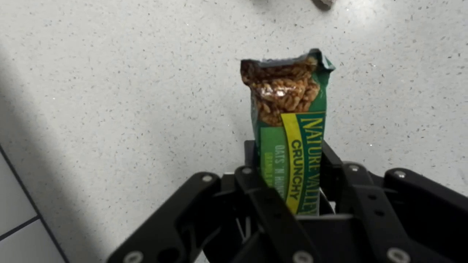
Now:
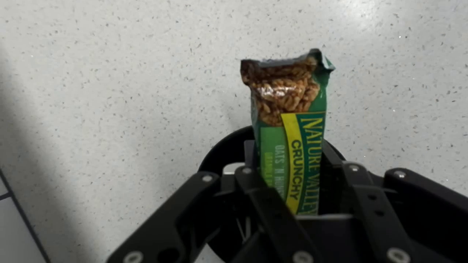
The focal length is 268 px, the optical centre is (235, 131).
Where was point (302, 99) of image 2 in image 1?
moved
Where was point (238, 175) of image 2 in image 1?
on the gripper
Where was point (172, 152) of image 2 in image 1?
[177, 181]
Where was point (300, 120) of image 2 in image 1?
moved
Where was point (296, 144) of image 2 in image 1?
moved
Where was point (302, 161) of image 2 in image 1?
moved
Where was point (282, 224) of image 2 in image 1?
on the gripper
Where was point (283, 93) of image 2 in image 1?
moved
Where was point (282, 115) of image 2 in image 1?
moved
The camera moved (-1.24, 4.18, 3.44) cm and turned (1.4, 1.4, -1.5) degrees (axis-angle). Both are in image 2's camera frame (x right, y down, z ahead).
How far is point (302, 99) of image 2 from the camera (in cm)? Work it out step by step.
In image 1: it moved, so can't triangulate
Depth by eye ≈ 14.3 cm
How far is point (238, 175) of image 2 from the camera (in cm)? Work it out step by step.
In image 1: it moves with the camera, so can't triangulate
Depth by eye ≈ 12.5 cm
